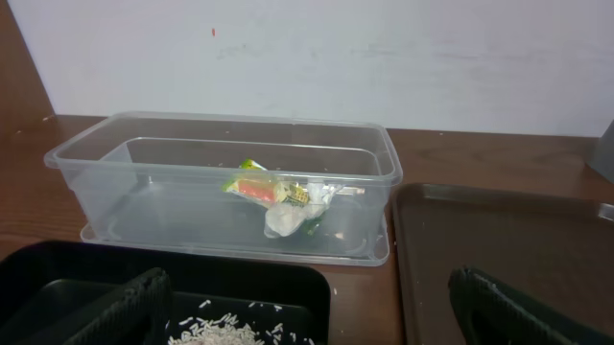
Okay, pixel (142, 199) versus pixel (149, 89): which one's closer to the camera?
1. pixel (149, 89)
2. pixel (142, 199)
2
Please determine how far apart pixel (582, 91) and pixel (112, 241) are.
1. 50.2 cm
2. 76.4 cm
2
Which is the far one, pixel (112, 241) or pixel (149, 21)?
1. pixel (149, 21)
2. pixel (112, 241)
1
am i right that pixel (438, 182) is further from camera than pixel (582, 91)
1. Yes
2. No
2
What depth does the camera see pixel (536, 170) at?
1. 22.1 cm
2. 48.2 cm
2
